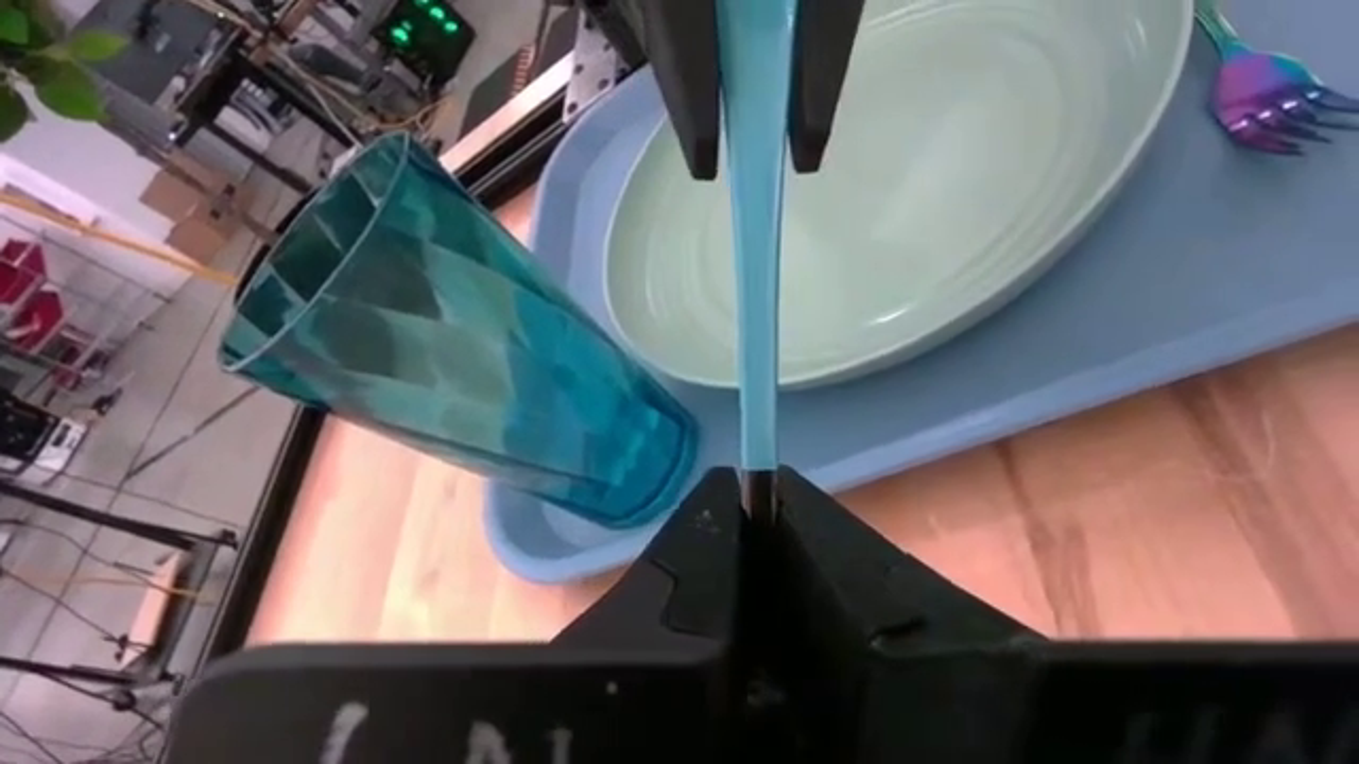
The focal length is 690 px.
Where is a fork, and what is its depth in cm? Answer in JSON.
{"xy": [1264, 96], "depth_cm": 20.8}
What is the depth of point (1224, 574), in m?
0.164
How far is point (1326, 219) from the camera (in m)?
0.186
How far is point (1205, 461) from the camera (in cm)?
17.7
